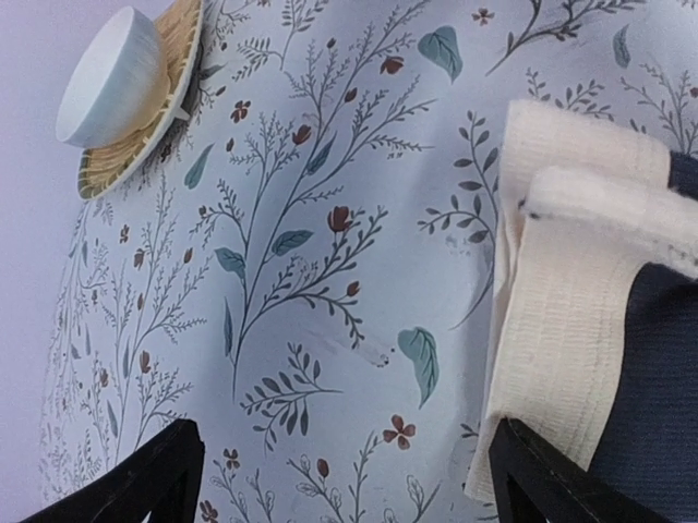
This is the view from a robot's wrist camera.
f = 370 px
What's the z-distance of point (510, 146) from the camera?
2.7 inches.

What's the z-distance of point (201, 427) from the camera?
6.9 inches.

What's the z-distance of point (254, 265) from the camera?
6.9 inches.

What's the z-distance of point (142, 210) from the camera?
9.8 inches.

